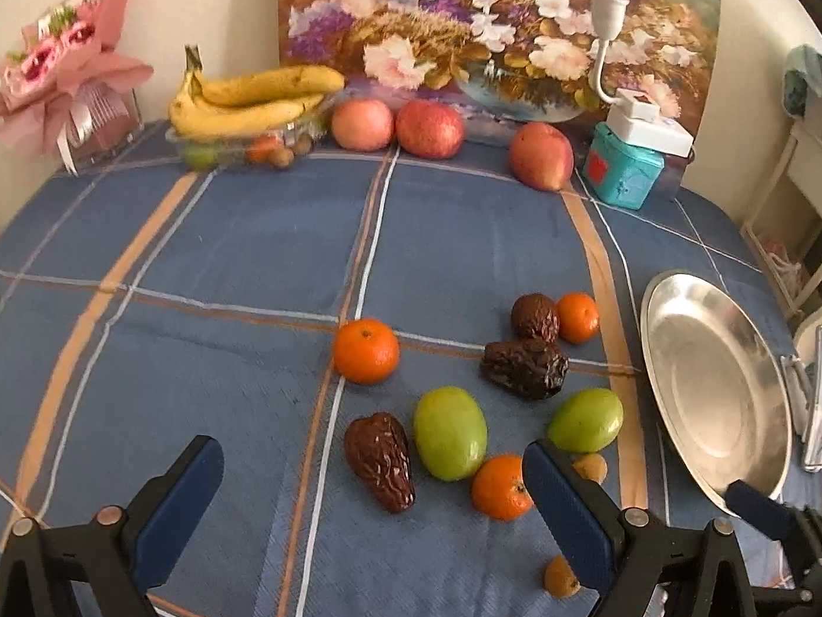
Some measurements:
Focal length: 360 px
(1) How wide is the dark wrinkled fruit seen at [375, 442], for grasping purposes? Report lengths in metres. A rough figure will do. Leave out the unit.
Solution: 0.03
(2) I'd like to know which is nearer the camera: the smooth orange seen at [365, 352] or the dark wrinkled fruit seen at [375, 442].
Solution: dark wrinkled fruit
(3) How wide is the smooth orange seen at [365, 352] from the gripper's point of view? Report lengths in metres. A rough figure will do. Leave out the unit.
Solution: 0.04
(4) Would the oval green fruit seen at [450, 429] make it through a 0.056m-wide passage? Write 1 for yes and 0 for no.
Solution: 1
